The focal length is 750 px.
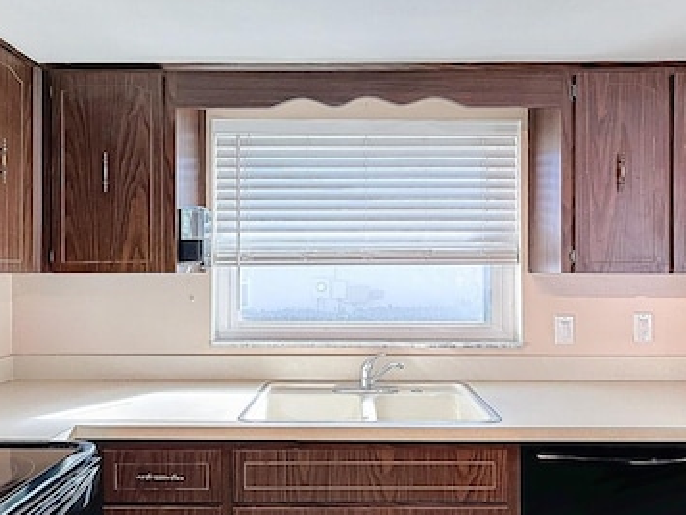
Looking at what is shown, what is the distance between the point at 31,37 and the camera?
2.25 metres

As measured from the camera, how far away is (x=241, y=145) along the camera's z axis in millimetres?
2872

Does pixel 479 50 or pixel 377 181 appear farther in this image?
pixel 377 181

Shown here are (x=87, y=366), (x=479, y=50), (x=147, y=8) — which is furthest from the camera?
(x=87, y=366)

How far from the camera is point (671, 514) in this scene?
211cm

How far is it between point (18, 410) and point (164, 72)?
1.17m

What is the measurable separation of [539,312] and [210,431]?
1.32m

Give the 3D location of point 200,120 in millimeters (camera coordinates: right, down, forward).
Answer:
(-524, -506, 2796)

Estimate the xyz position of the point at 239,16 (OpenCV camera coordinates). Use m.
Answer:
(-0.28, -0.64, 2.03)

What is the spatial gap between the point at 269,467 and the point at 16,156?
1.26m

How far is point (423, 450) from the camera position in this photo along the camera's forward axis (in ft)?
6.99

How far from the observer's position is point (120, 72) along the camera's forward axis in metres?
2.54

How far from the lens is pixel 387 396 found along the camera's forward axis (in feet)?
8.79

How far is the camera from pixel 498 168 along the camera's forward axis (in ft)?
9.35

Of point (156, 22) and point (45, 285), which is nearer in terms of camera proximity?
point (156, 22)

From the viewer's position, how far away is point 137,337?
282cm

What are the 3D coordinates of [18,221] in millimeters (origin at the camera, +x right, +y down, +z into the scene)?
(-1029, -112, 2402)

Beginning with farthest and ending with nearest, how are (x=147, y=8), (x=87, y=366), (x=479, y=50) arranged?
(x=87, y=366), (x=479, y=50), (x=147, y=8)

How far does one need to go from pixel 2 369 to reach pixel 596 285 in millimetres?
2199

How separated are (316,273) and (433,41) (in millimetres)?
1029

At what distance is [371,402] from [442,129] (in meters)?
1.04

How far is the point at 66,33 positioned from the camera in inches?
86.9

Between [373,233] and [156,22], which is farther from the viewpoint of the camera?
[373,233]
